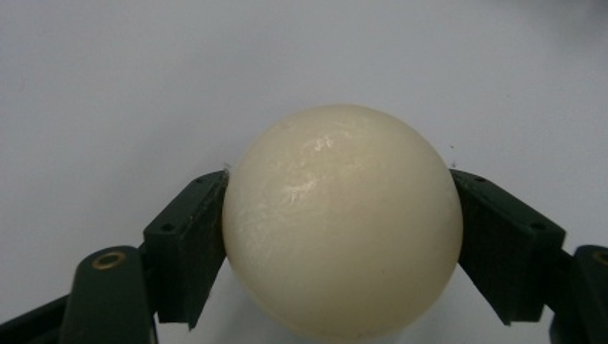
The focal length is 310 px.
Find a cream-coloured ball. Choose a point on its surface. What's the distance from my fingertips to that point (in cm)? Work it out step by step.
Where the fingertips would meet: at (332, 189), depth: about 11.2 cm
Cream-coloured ball: at (343, 215), depth: about 7.2 cm
Forward = object depth - fingertip depth = 7.2 - 11.2 = -4.0 cm
Right of the fingertips: about -0.1 cm
Down from the fingertips: about 0.4 cm
Straight-line distance = sqrt(forward^2 + right^2 + down^2) = sqrt((-4.0)^2 + (-0.1)^2 + 0.4^2) = 4.0 cm
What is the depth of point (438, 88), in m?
0.158
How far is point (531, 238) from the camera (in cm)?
6.5
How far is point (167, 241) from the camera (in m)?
0.065
